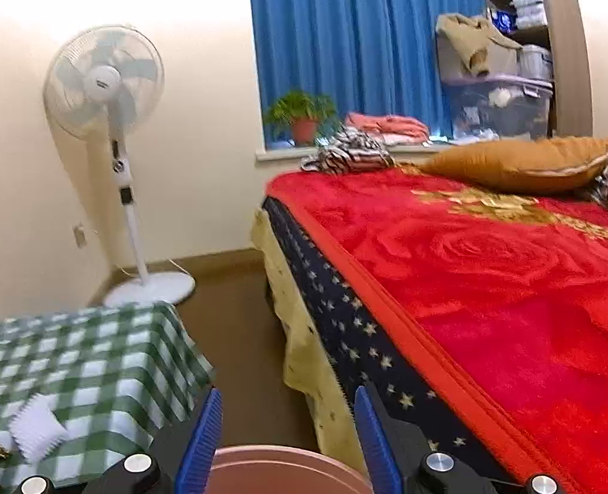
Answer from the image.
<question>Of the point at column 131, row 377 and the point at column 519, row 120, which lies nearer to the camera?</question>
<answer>The point at column 131, row 377</answer>
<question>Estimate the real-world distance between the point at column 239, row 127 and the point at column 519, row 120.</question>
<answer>1.60 m</answer>
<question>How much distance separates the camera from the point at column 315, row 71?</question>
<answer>2.09 m</answer>
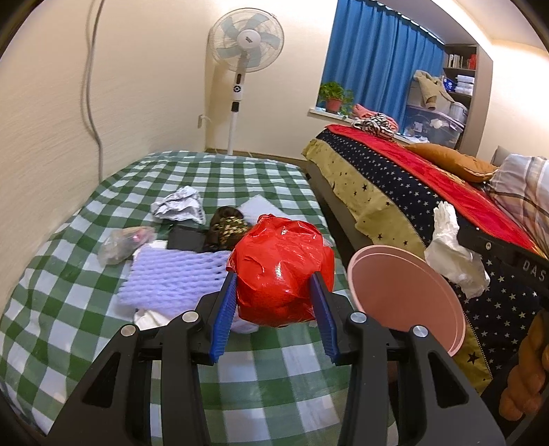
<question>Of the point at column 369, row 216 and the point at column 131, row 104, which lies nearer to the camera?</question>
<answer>The point at column 131, row 104</answer>
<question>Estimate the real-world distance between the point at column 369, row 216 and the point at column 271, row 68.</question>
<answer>1.30 m</answer>
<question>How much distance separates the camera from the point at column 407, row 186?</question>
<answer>0.46 m</answer>
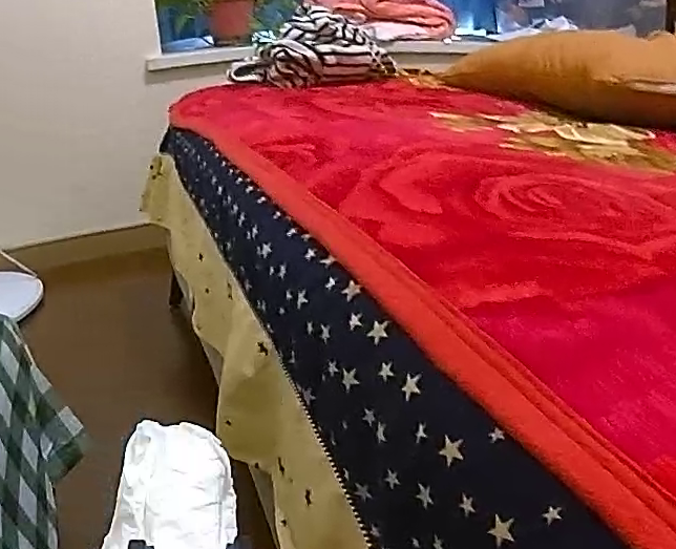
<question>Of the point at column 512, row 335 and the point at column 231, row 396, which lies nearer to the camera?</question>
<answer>The point at column 512, row 335</answer>
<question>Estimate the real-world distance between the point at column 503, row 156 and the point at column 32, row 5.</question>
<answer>1.29 m</answer>
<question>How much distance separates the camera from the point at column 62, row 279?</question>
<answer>1.53 m</answer>
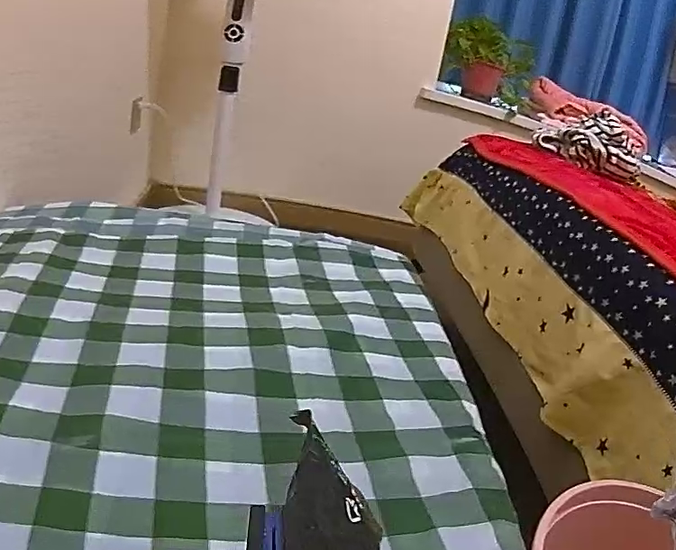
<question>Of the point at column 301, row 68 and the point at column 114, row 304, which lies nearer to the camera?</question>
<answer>The point at column 114, row 304</answer>
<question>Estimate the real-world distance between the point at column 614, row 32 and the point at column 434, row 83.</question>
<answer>1.22 m</answer>
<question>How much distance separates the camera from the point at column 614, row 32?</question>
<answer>2.12 m</answer>
